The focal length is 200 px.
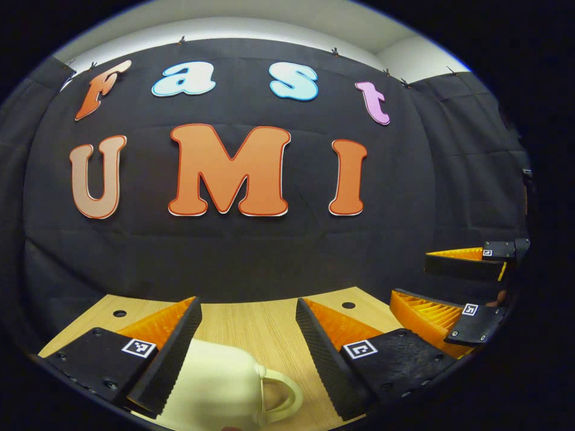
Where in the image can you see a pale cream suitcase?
(215, 383)

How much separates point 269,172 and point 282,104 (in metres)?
0.305

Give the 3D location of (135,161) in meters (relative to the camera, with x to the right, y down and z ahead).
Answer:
(-0.470, -0.206, 0.444)

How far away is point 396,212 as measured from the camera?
82.2 cm

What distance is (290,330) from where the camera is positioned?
0.519 metres

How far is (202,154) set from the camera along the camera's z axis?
515mm

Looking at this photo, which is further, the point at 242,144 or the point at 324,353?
the point at 242,144

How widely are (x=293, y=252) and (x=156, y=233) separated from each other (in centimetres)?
47.9

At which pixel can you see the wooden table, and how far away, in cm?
(251, 323), 54.5 cm

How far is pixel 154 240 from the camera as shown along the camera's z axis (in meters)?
0.513

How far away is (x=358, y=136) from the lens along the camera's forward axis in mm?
709

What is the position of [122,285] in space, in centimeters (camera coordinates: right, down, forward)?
(-62.1, 31.6, 48.6)

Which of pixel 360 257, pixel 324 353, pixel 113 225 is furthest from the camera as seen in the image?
pixel 360 257

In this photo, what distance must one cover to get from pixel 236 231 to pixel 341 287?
54.8 cm

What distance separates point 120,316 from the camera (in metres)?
0.388

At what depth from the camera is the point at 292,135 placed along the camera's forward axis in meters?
0.612

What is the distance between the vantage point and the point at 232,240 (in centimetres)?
60.0

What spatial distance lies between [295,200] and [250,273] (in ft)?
1.070
